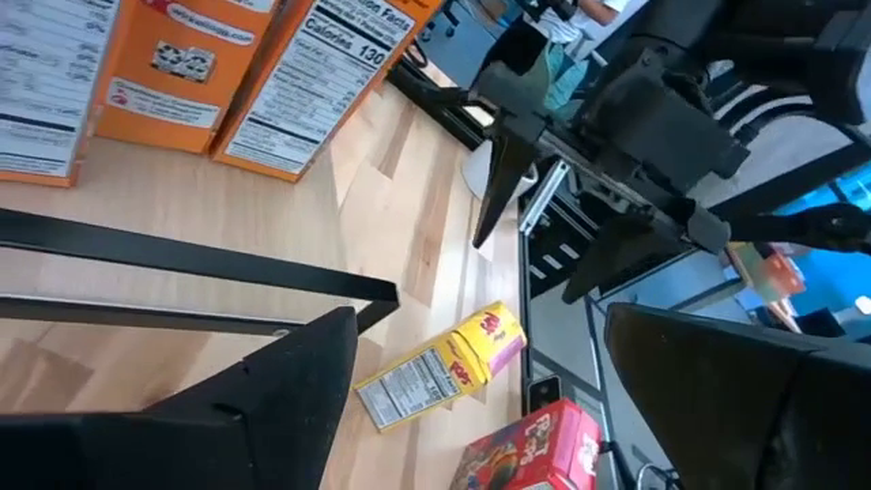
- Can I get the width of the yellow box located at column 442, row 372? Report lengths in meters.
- I'd estimate 0.043 meters.
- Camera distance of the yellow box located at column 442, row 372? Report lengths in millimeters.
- Roughly 312 millimeters from the viewpoint.
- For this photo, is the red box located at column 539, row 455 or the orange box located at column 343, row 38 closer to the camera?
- That's the orange box.
